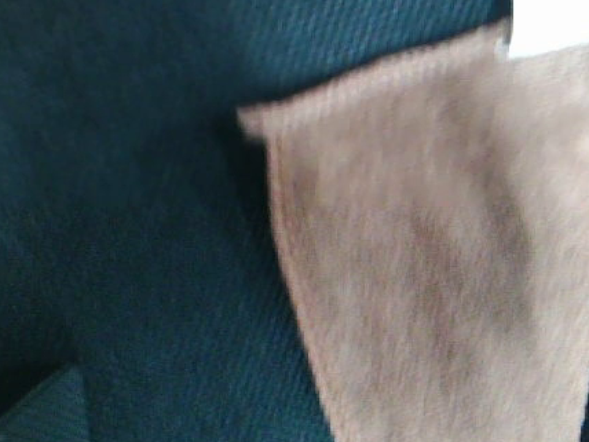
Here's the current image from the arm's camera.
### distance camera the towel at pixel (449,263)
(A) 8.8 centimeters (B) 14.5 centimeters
(B)

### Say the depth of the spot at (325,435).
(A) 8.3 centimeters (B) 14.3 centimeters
(B)

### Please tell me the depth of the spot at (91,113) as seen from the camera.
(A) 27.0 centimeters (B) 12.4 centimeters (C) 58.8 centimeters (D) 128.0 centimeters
(B)

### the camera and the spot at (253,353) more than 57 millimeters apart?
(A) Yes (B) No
(A)

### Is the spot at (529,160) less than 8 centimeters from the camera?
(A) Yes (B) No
(B)

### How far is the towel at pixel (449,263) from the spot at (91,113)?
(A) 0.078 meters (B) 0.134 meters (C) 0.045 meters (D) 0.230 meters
(A)

